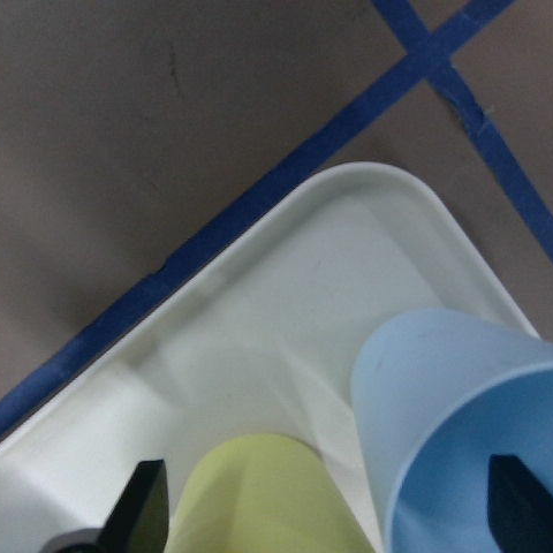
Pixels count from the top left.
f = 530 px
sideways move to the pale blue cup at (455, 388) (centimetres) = right: 2.8
